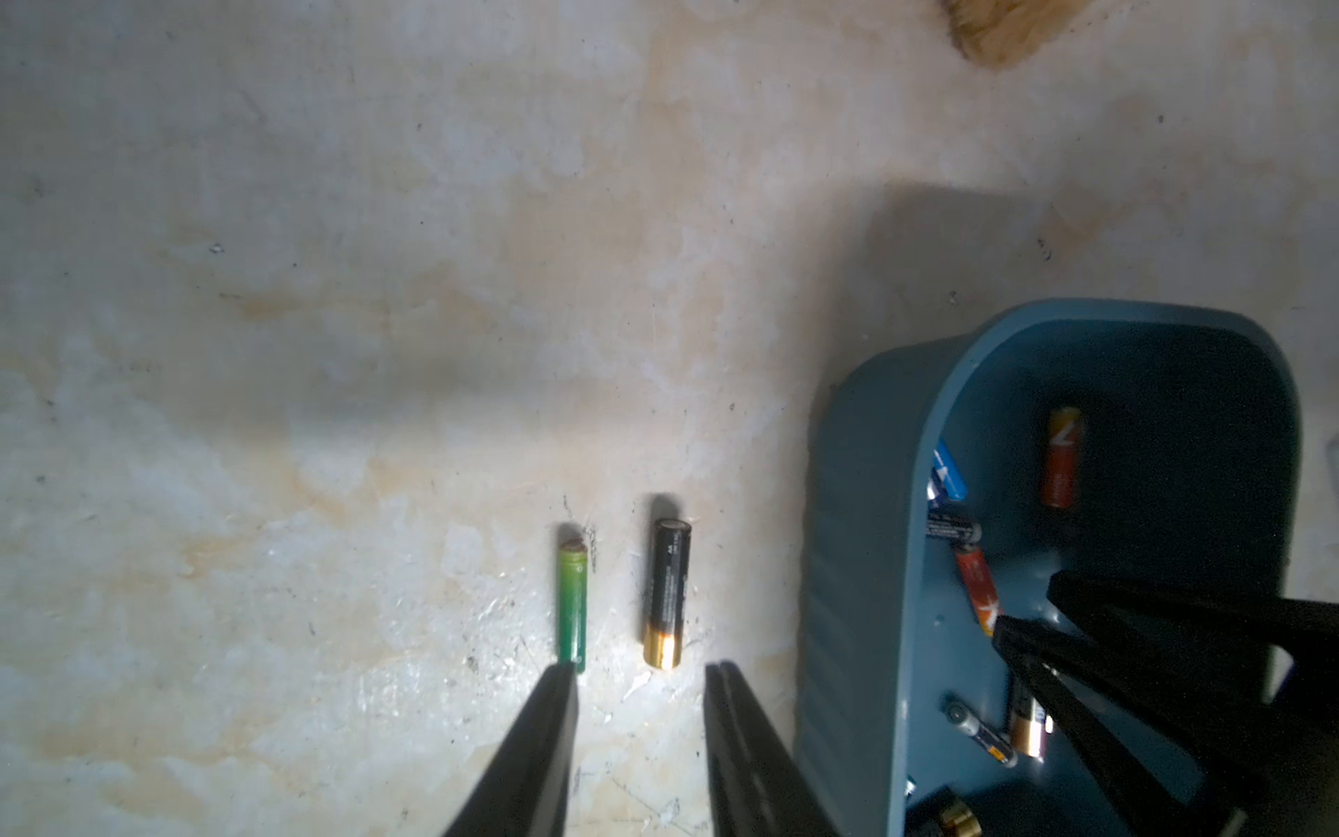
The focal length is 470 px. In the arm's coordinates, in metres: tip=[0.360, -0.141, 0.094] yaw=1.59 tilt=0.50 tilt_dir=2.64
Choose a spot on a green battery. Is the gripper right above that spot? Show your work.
Green battery: at (574, 550)
Going straight down, the gripper lands at: (596, 558)
Offset right in the image ≈ -0.009 m
Offset up in the image ≈ 0.006 m
Image right, in the arm's axes = (cos(yaw), sin(yaw)) = (cos(1.59), sin(1.59)) = (-0.019, 1.000)
Image up, in the arm's axes = (-sin(yaw), cos(yaw)) = (-1.000, -0.019)
Move = offset right × image right + offset up × image up = -0.009 × (-0.019, 1.000) + 0.006 × (-1.000, -0.019) = (-0.006, -0.009) m
Target = tip + move = (0.360, -0.141) + (-0.006, -0.009) = (0.354, -0.150) m
Distance to move = √((-0.006)² + (-0.009)²) = 0.011 m
Lined up (within 0.02 m)? 0.011 < 0.02, so yes
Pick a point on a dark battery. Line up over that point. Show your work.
Dark battery: at (662, 643)
Going straight down, the gripper lands at: (596, 558)
Offset right in the image ≈ 0.021 m
Offset up in the image ≈ -0.026 m
Image right, in the arm's axes = (cos(yaw), sin(yaw)) = (cos(1.59), sin(1.59)) = (-0.019, 1.000)
Image up, in the arm's axes = (-sin(yaw), cos(yaw)) = (-1.000, -0.019)
Move = offset right × image right + offset up × image up = 0.021 × (-0.019, 1.000) + (-0.026) × (-1.000, -0.019) = (0.026, 0.021) m
Target = tip + move = (0.360, -0.141) + (0.026, 0.021) = (0.386, -0.120) m
Distance to move = √(0.026² + 0.021²) = 0.033 m
Lined up already (within 0.02 m)? 0.033 ≥ 0.02, so no
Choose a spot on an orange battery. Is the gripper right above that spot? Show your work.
Orange battery: at (1067, 420)
Going straight down, the gripper lands at: (596, 558)
Offset right in the image ≈ 0.209 m
Offset up in the image ≈ 0.045 m
Image right, in the arm's axes = (cos(yaw), sin(yaw)) = (cos(1.59), sin(1.59)) = (-0.019, 1.000)
Image up, in the arm's axes = (-sin(yaw), cos(yaw)) = (-1.000, -0.019)
Move = offset right × image right + offset up × image up = 0.209 × (-0.019, 1.000) + 0.045 × (-1.000, -0.019) = (-0.049, 0.208) m
Target = tip + move = (0.360, -0.141) + (-0.049, 0.208) = (0.311, 0.067) m
Distance to move = √((-0.049)² + 0.208²) = 0.214 m
Lined up (within 0.02 m)? 0.214 ≥ 0.02, so no
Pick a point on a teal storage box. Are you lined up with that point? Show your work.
Teal storage box: at (1178, 385)
Going straight down, the gripper lands at: (596, 558)
Offset right in the image ≈ 0.225 m
Offset up in the image ≈ 0.059 m
Image right, in the arm's axes = (cos(yaw), sin(yaw)) = (cos(1.59), sin(1.59)) = (-0.019, 1.000)
Image up, in the arm's axes = (-sin(yaw), cos(yaw)) = (-1.000, -0.019)
Move = offset right × image right + offset up × image up = 0.225 × (-0.019, 1.000) + 0.059 × (-1.000, -0.019) = (-0.063, 0.224) m
Target = tip + move = (0.360, -0.141) + (-0.063, 0.224) = (0.297, 0.083) m
Distance to move = √((-0.063)² + 0.224²) = 0.233 m
Lined up (within 0.02 m)? 0.233 ≥ 0.02, so no
